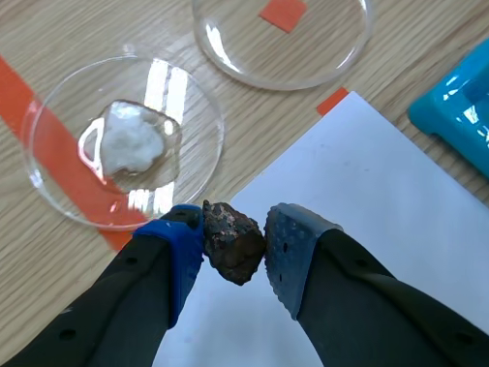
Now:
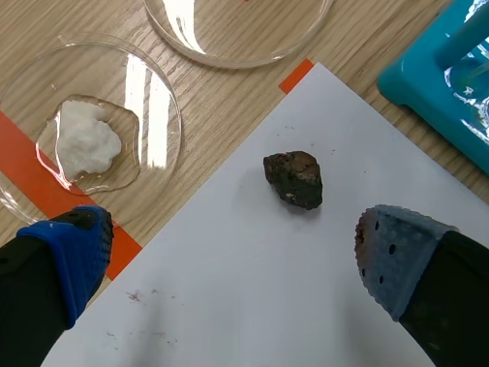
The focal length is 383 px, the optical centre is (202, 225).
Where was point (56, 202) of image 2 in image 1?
[92, 197]
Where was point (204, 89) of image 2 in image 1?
[245, 106]
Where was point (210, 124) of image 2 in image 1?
[249, 137]
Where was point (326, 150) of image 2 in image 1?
[359, 169]
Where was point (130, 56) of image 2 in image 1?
[176, 71]
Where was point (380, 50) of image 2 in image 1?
[409, 85]
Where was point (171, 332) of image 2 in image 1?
[199, 337]
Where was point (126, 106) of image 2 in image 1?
[169, 114]
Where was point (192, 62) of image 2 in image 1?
[234, 81]
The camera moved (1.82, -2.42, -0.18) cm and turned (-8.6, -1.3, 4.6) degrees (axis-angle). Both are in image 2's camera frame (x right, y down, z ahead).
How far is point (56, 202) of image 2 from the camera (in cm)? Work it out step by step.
Same point in image 1: (92, 197)
Lens distortion: small
Without the rotation = (92, 197) rotated by (8.6, 1.3, -4.6) degrees = (95, 147)
Parallax in y = 147 - 202 = -55 px
Pixels from centre = 147 - 225 = -78 px
Depth = (focal length · move down - pixels from centre · move ahead) / parallax = (383 · (-2.42) - (-78) · (-0.18)) / (-55) = (-926.86 - 14.04) / (-55) = -940.9 / (-55) = 17.1 cm
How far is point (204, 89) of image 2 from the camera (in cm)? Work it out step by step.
Same point in image 1: (245, 106)
Lens distortion: small
Without the rotation = (245, 106) rotated by (8.6, 1.3, -4.6) degrees = (244, 35)
Parallax in y = 35 - 89 = -54 px
Pixels from centre = 35 - 225 = -190 px
Depth = (focal length · move down - pixels from centre · move ahead) / parallax = (383 · (-2.42) - (-190) · (-0.18)) / (-54) = (-926.86 - 34.2) / (-54) = -961.06 / (-54) = 17.8 cm
